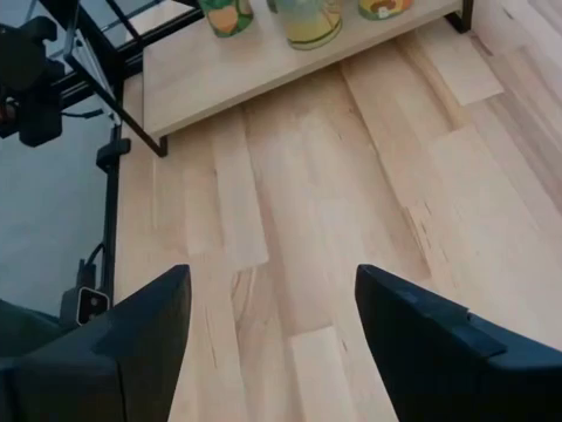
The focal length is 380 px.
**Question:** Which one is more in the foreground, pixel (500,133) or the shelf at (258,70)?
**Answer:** The nearer one is pixel (500,133).

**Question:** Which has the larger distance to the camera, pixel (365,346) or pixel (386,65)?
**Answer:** Pixel (386,65), I'd say.

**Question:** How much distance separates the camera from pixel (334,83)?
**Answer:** Pixel (334,83) sits about 48.2 centimeters away.

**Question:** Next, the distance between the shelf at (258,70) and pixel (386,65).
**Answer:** About 15.4 centimeters apart.

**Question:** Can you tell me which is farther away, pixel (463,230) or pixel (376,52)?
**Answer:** That would be pixel (376,52).

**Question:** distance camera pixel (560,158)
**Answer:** 35.9 centimeters.

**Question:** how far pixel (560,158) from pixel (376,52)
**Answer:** roughly 23.4 centimeters

